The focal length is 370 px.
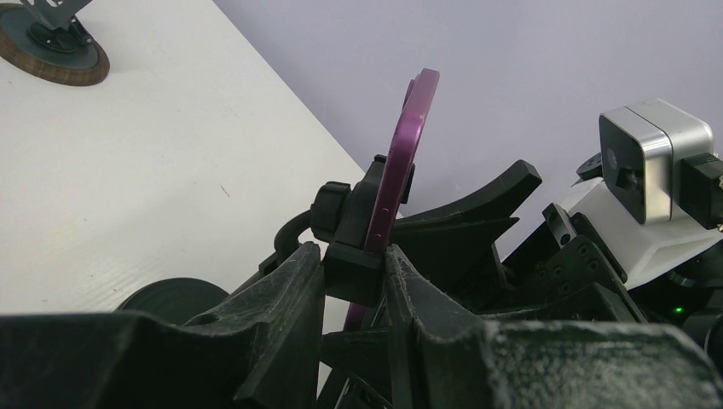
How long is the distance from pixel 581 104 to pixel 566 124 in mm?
37

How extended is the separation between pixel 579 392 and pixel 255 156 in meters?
0.488

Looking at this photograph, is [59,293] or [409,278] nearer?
[409,278]

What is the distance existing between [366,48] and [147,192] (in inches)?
17.57

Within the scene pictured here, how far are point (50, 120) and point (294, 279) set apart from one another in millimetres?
340

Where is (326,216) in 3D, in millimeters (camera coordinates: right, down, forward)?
(-17, 3, 158)

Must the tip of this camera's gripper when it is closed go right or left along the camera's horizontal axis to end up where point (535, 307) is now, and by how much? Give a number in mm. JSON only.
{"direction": "right", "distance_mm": 82}

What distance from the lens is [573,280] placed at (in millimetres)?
161

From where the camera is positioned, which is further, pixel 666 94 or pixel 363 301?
pixel 666 94

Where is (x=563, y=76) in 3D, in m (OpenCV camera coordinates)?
(0.307, -0.207, 0.573)

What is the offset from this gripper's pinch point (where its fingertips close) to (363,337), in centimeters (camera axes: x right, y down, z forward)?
(0.3, 3.9, 1.0)

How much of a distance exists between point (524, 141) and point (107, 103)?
58.6 centimetres

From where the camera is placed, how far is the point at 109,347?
0.032 m

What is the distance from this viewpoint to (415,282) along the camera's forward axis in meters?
0.099

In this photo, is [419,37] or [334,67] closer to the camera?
[419,37]

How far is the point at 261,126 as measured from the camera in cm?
53.3

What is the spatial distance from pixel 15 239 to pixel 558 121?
672mm

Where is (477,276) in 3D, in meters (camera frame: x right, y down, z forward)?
(0.064, 0.039, 0.213)

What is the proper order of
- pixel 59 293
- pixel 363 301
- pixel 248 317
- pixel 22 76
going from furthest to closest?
pixel 22 76 > pixel 59 293 > pixel 363 301 > pixel 248 317

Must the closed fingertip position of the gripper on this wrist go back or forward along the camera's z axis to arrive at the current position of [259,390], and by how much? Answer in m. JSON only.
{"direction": "back", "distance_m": 0.089}

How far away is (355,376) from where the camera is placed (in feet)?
0.558

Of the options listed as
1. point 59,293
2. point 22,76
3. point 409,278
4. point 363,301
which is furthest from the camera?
point 22,76

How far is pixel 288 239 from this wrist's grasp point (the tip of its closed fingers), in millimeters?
45

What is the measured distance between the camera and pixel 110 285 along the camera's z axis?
0.897 ft

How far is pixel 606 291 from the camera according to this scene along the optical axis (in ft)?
0.448

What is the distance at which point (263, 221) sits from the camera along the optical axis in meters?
0.426

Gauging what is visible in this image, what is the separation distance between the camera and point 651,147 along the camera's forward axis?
0.456ft
